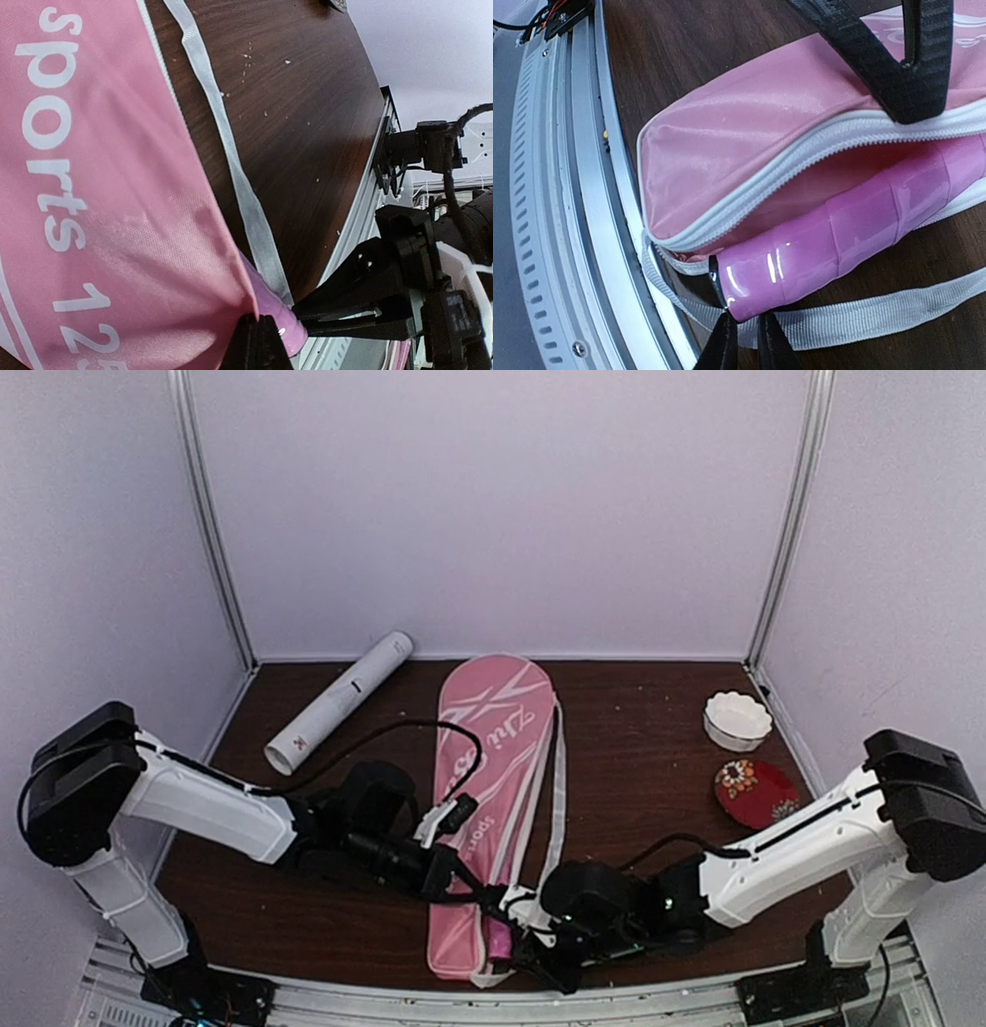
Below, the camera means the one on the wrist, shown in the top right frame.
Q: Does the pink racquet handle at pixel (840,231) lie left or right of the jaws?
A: right
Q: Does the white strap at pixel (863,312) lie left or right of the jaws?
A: right
